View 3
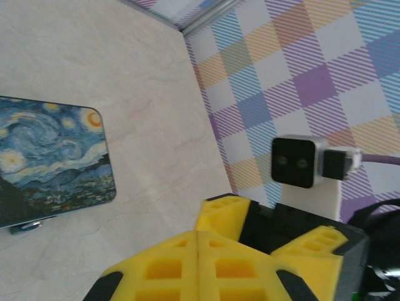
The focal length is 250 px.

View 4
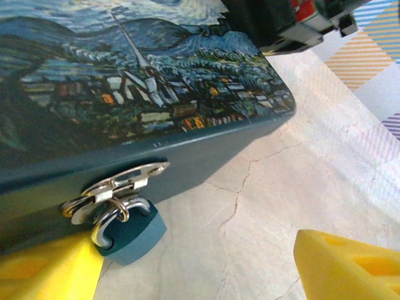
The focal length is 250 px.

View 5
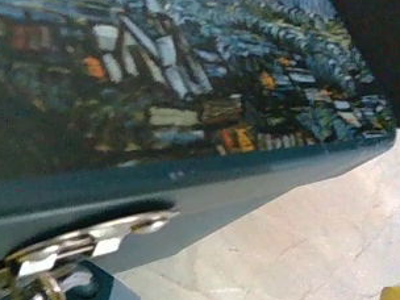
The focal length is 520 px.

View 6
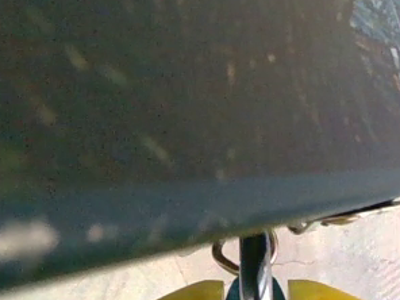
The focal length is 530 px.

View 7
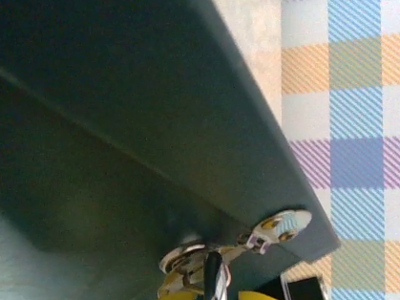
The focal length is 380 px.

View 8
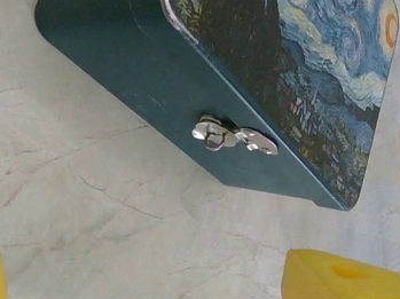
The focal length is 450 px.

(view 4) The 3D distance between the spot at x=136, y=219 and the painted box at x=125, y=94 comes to 5 centimeters.
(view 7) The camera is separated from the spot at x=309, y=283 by 19 centimeters.
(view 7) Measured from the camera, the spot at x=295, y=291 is 19 centimeters away.
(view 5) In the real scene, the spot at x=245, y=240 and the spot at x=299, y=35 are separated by 9 centimeters, point to point.
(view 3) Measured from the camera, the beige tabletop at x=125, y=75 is 51 centimeters away.
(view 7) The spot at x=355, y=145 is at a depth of 65 centimeters.
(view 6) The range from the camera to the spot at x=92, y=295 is 18 centimeters.
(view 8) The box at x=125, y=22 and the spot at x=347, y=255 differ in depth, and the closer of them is the box at x=125, y=22.
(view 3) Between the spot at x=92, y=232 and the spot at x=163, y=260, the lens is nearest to the spot at x=163, y=260.
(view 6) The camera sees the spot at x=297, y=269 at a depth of 32 centimeters.
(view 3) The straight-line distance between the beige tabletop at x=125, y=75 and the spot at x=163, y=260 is 50 centimeters.
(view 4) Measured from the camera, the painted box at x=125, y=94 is 6 centimeters away.
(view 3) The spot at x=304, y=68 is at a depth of 65 centimeters.
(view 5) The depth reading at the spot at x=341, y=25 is 13 centimeters.
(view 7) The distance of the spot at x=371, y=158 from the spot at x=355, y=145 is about 3 centimeters.
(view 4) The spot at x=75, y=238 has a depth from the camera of 8 centimeters.
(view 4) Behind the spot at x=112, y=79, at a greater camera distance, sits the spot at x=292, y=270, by 9 centimeters.
